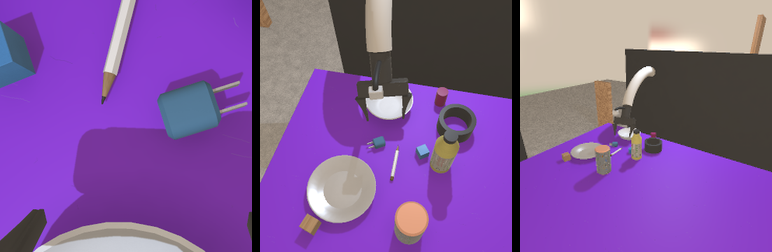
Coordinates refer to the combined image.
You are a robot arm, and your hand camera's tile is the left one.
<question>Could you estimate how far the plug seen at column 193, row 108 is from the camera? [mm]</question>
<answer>approx. 156 mm</answer>
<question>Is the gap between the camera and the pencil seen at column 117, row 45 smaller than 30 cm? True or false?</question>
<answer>true</answer>
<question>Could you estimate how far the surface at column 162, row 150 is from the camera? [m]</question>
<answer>approx. 0.179 m</answer>
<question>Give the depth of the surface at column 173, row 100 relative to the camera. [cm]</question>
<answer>approx. 15.8 cm</answer>
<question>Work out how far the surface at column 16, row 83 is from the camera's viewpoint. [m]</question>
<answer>approx. 0.202 m</answer>
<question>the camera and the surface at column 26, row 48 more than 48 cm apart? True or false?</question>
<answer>false</answer>
